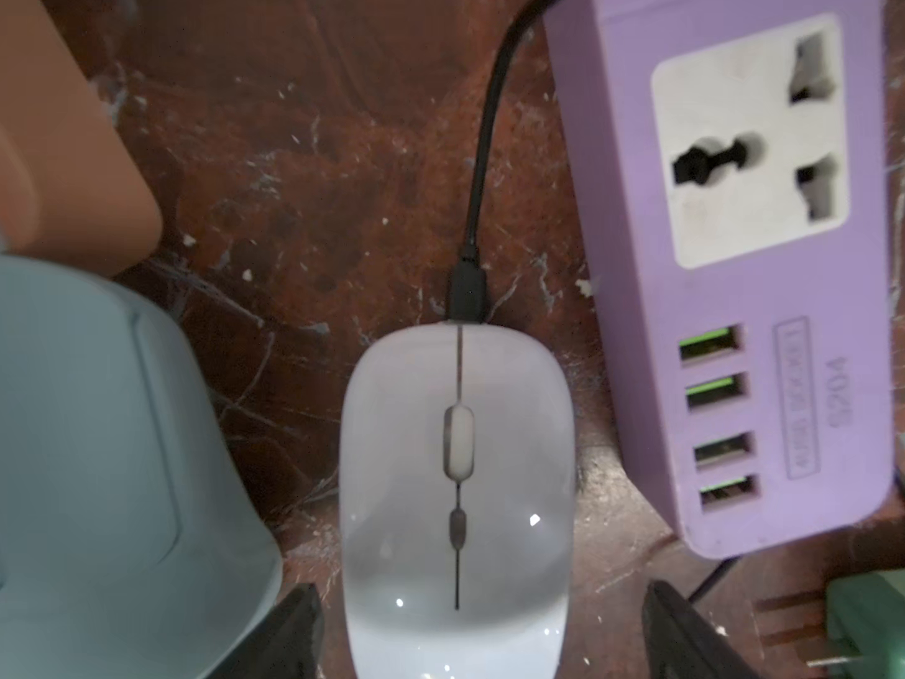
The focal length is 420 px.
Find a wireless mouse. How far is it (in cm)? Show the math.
Pixel: (457, 513)
Endpoints: (340, 523), (572, 520)
Size in pixels = sqrt((572 - 340)^2 + (523 - 520)^2) = 232 px
Real size ≈ 5.5 cm
Distance = focal length * real size / size in pixels = 420 * 5.5 / 232 = 10.0 cm
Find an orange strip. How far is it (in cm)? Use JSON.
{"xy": [17, 124], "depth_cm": 7.5}
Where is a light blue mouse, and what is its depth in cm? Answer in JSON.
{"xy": [49, 480], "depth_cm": 6.6}
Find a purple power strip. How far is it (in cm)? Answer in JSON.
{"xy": [728, 287], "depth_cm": 8.2}
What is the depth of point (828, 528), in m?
0.094
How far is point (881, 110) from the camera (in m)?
0.076
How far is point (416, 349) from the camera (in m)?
0.096
